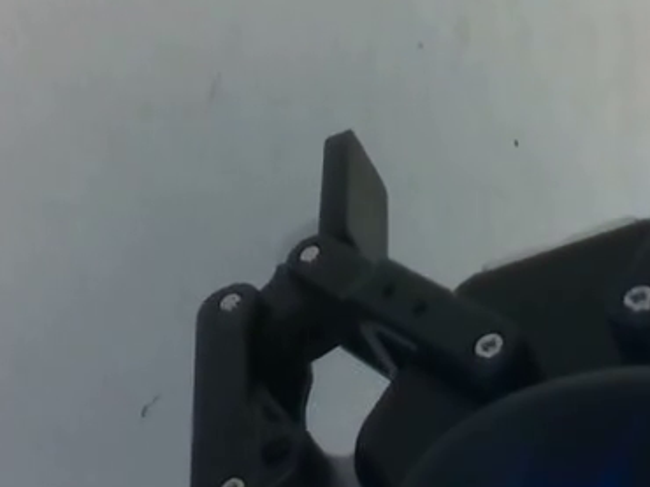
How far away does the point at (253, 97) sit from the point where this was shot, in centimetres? around 42.3 cm
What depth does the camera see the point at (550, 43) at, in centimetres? around 40.6 cm
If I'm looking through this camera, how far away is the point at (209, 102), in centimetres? around 42.4 cm
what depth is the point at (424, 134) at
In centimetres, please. around 42.9 cm
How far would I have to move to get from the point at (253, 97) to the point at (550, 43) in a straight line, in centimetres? around 11.8 cm
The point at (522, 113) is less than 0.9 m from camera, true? yes
